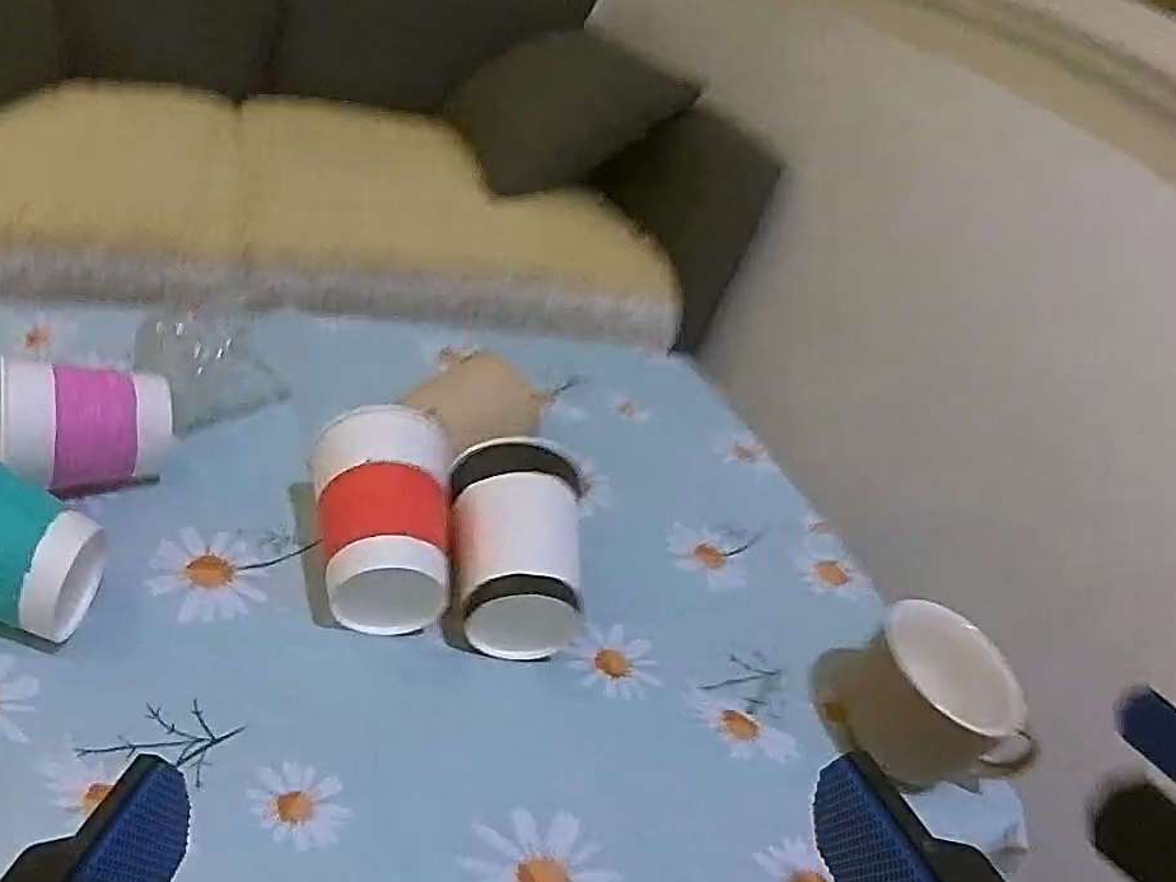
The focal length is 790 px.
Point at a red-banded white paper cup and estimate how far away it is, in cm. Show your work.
Pixel: (378, 458)
Opposite edges: (377, 406), (382, 634)
Apparent span = √((382 − 377)² + (634 − 406)²) = 228 px
True span ≈ 11.0 cm
Depth = focal length × true span / apparent span = 790 × 11.0 / 228 = 38.1 cm
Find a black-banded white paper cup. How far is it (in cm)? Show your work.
Pixel: (513, 488)
Opposite edges: (516, 438), (516, 659)
Apparent span = 659 − 438 = 221 px
True span ≈ 11.0 cm
Depth = focal length × true span / apparent span = 790 × 11.0 / 221 = 39.3 cm
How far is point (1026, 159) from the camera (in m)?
0.624
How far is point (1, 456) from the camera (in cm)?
30.8
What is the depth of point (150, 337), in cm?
40.0
